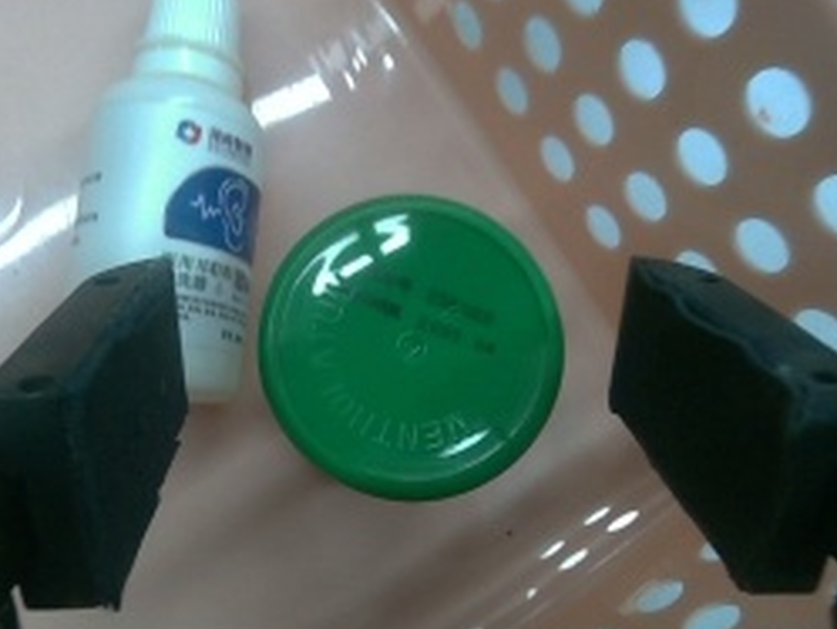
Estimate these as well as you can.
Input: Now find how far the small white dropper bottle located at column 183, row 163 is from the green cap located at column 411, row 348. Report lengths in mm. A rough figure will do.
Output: approx 52 mm
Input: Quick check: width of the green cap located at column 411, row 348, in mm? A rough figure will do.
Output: Somewhere near 39 mm.
